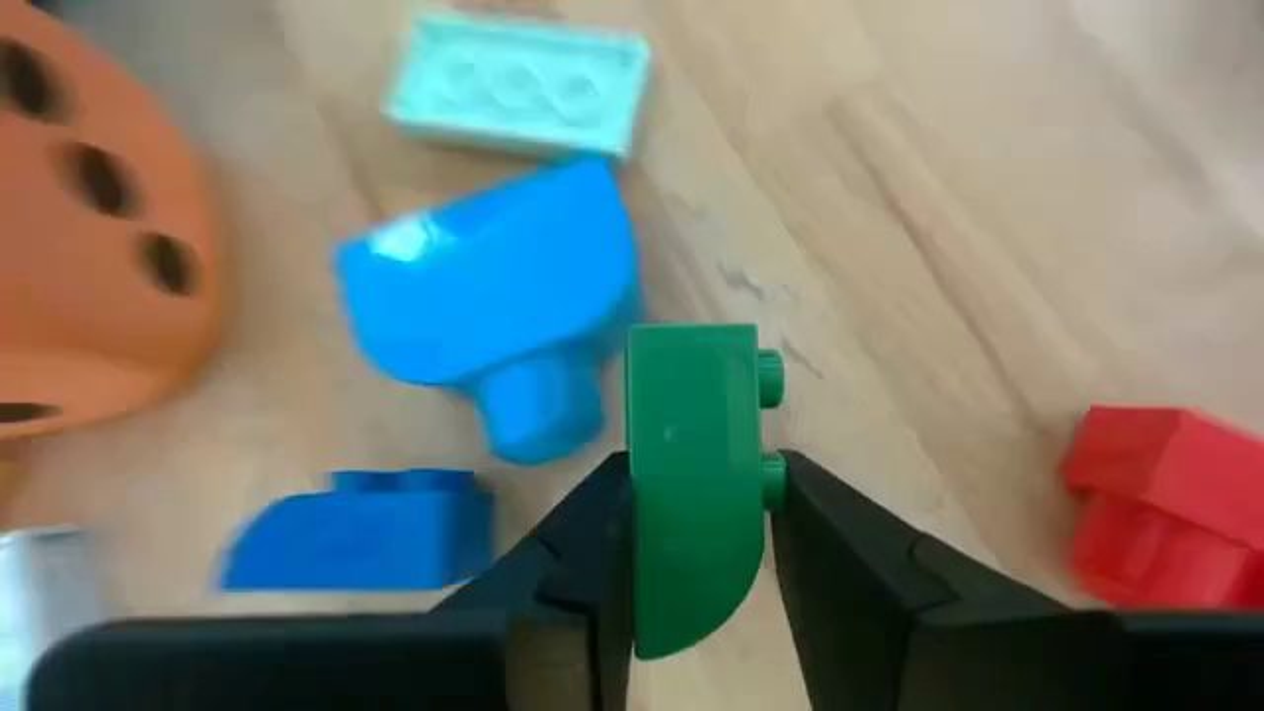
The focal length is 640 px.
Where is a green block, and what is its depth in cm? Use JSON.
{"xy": [692, 455], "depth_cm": 9.1}
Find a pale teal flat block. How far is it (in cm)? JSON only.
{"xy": [518, 85], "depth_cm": 16.4}
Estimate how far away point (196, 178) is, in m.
0.172
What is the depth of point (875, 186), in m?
0.160
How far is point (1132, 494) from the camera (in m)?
0.117
